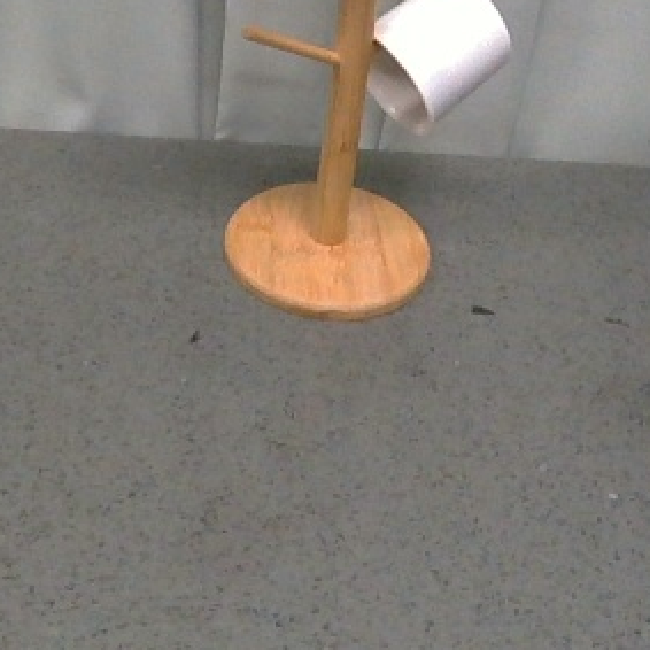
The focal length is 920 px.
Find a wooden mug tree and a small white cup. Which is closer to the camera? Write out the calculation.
Wooden mug tree: at (325, 251), depth ≈ 57.0 cm
Small white cup: at (442, 40), depth ≈ 49.8 cm
Comparison: 49.8 < 57.0
Closer: small white cup
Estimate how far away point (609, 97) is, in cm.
67.7
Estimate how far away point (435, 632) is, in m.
0.375
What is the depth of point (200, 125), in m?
0.693
